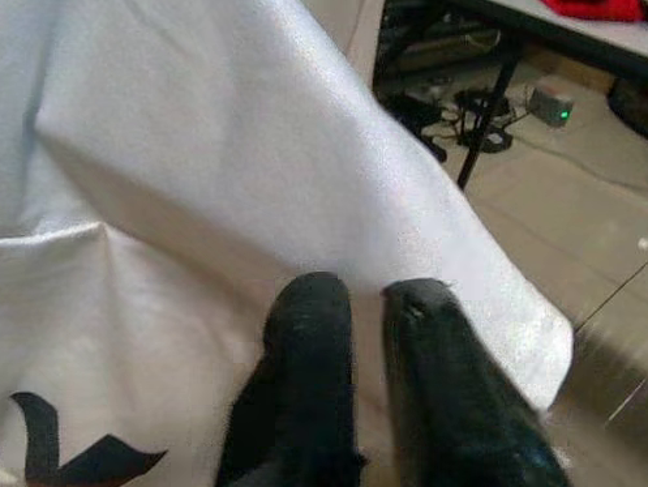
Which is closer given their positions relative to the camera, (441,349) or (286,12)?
(441,349)

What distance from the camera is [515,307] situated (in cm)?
11.6

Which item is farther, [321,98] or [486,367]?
[321,98]

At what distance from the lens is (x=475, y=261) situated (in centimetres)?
11.3

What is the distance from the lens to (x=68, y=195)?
15.6cm

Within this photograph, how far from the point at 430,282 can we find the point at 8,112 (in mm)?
113

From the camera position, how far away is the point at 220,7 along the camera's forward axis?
11.4cm

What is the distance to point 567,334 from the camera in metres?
0.131

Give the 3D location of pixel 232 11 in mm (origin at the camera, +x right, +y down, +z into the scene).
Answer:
(-20, -50, 114)

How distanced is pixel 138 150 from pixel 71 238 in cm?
4.1

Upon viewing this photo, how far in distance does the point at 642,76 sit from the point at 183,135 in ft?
1.816

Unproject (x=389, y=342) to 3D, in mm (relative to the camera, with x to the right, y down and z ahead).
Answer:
(10, 16, 82)

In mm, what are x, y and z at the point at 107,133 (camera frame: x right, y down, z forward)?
(-55, -28, 133)

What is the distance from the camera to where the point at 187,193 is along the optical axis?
12.9 cm

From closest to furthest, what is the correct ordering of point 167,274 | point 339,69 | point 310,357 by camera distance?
point 310,357, point 339,69, point 167,274

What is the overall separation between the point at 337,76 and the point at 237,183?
1.32 inches

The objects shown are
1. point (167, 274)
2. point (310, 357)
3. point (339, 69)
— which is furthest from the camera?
point (167, 274)

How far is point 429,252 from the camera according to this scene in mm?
104

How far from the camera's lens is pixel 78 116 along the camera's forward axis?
0.135 metres

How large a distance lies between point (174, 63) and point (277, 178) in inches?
1.46

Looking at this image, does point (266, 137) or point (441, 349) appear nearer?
point (441, 349)

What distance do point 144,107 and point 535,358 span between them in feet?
0.351

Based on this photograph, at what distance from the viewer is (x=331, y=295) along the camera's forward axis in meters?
0.085
